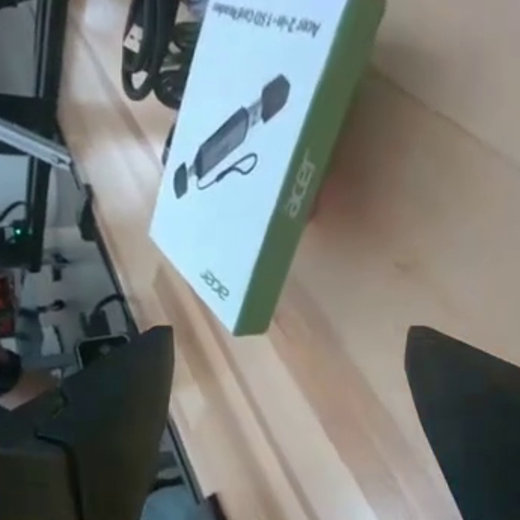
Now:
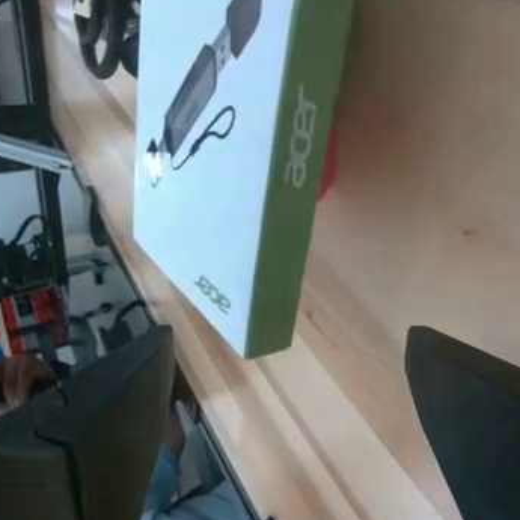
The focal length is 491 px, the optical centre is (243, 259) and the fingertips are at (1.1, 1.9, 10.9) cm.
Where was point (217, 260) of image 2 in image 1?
[220, 259]
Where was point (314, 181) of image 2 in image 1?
[304, 215]
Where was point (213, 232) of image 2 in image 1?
[224, 239]
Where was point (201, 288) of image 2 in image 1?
[205, 280]
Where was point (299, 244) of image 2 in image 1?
[286, 257]
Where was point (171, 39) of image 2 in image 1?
[213, 95]
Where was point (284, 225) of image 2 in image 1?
[278, 241]
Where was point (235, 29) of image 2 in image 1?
[267, 104]
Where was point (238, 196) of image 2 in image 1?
[249, 216]
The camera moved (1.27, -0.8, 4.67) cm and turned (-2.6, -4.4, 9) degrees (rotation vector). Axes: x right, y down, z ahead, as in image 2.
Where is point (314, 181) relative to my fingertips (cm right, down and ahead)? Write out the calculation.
Same point in image 1: (304, 215)
Lens distortion: small
Corrected for the turn = (304, 215) rotated by (2.6, 4.4, -9) degrees = (333, 180)
Shift in x = 333 - 314 = 19 px
Pixels from centre = 333 - 243 = 90 px
Depth = (focal length * move right - pixels from centre * move ahead) / shift = (491 * 1.27 - 90 * 4.67) / 19 = (623.57 - 420.3) / 19 = 203.27 / 19 = 10.7 cm
Right of the camera = (x - centre x) * depth / focal length = (314 - 243) * 10.7 / 491 = 1.5 cm
Down from the camera = (y - centre y) * depth / focal length = (181 - 259) * 10.7 / 491 = -1.7 cm
Offset = (right, down, depth) - fingertips = (1.5, -1.7, 10.7) - (1.1, 1.9, 10.9) = (0.4, -3.6, -0.2) cm
Is that point where the fingertips would close? no
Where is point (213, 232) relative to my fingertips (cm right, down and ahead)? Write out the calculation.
Same point in image 1: (224, 239)
Lens distortion: small
Corrected for the turn = (224, 239) rotated by (2.6, 4.4, -9) degrees = (257, 217)
Shift in x = 257 - 213 = 44 px
Pixels from centre = 257 - 243 = 14 px
Depth = (focal length * move right - pixels from centre * move ahead) / shift = (491 * 1.27 - 14 * 4.67) / 44 = (623.57 - 65.38) / 44 = 558.19 / 44 = 12.7 cm
Right of the camera = (x - centre x) * depth / focal length = (213 - 243) * 12.7 / 491 = -0.8 cm
Down from the camera = (y - centre y) * depth / focal length = (232 - 259) * 12.7 / 491 = -0.7 cm
Offset = (right, down, depth) - fingertips = (-0.8, -0.7, 12.7) - (1.1, 1.9, 10.9) = (-1.9, -2.6, 1.8) cm
Is that point where the fingertips would close? no
